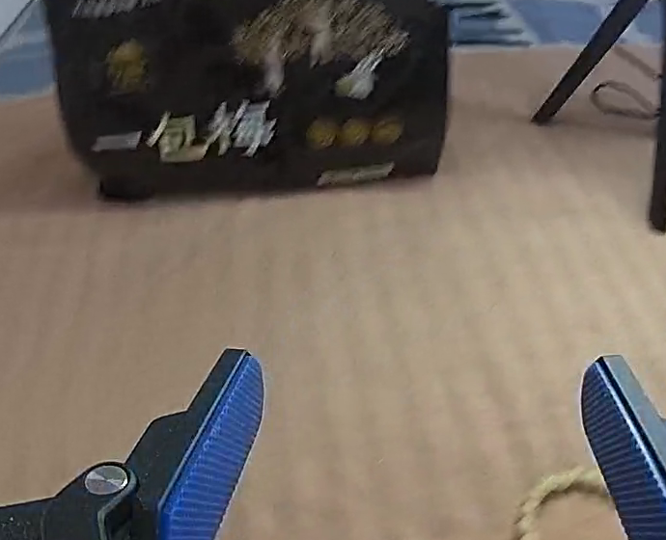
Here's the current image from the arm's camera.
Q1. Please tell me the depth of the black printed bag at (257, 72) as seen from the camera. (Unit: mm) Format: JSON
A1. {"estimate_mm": 325}

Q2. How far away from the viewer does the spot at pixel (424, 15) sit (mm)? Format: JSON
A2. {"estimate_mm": 307}

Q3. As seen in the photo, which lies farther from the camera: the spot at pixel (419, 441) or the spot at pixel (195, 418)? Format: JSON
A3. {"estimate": "spot at pixel (419, 441)"}

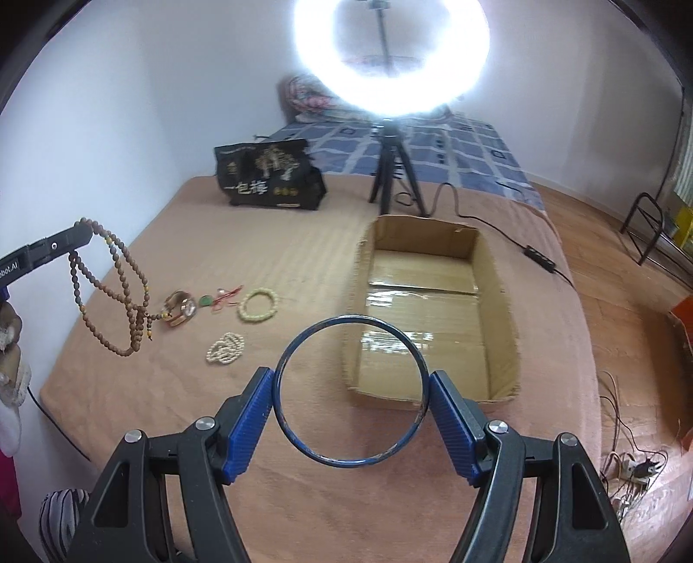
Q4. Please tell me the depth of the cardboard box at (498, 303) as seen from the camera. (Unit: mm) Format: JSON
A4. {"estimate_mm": 282}

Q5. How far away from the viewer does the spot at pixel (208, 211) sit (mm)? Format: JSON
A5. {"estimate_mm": 539}

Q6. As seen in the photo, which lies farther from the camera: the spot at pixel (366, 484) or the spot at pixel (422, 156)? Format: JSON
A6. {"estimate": "spot at pixel (422, 156)"}

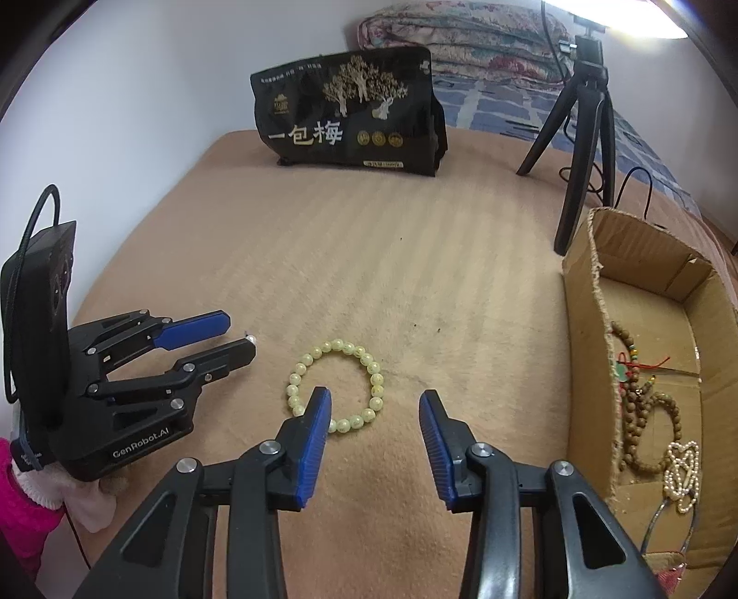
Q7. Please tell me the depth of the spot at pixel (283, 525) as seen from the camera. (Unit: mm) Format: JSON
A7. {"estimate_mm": 126}

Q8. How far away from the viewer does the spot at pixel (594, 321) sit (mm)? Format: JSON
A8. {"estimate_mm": 112}

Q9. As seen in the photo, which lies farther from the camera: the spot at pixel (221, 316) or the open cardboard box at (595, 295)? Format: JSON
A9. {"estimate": "spot at pixel (221, 316)"}

